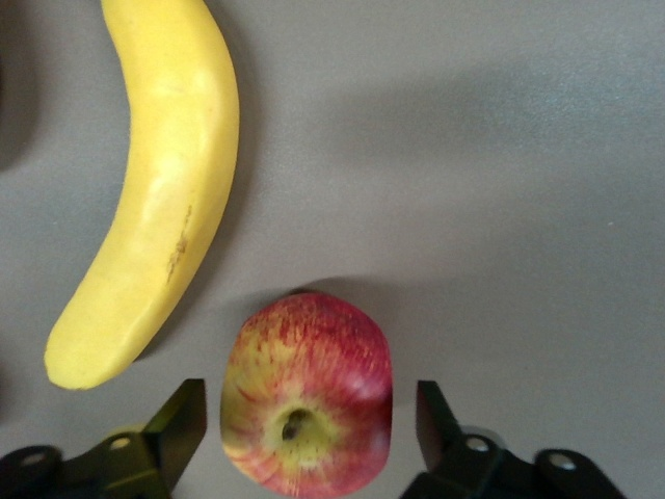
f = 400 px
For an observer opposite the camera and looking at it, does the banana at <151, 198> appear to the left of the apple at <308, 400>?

no

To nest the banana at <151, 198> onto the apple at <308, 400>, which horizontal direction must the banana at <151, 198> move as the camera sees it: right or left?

right

